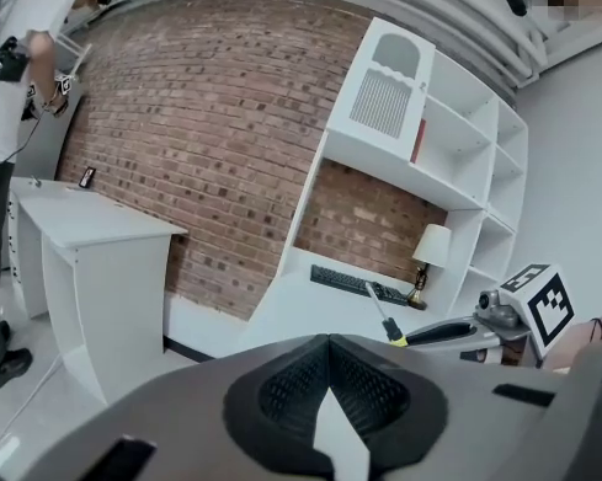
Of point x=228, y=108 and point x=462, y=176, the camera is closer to point x=462, y=176.
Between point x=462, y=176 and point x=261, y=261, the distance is one hundred nine centimetres.
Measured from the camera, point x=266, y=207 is eighty-nine centimetres away.
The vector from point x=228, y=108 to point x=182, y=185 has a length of forty-five centimetres.
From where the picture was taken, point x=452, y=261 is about sixty-six centimetres away.
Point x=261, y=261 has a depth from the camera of ninety-two centimetres.
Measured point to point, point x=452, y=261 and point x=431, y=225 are nineteen centimetres apart.
